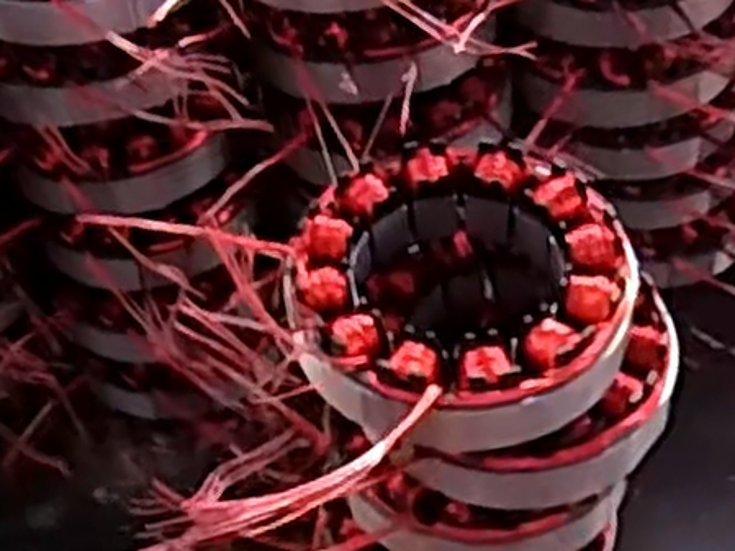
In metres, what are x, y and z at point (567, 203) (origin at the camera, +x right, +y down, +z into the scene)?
(0.053, -0.020, 0.319)

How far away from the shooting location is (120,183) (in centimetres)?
39.0

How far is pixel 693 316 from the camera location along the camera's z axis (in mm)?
487

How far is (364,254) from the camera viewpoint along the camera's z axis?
321mm

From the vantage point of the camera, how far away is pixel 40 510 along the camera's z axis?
0.44 meters

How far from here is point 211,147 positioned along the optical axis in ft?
1.34

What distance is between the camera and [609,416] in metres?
0.31

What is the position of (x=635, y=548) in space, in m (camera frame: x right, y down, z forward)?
(0.092, 0.094, 0.426)

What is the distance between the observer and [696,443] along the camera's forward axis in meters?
0.45

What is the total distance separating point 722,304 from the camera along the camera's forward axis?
0.49 metres

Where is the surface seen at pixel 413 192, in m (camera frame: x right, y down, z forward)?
(0.012, -0.023, 0.325)

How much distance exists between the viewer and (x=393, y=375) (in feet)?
0.93
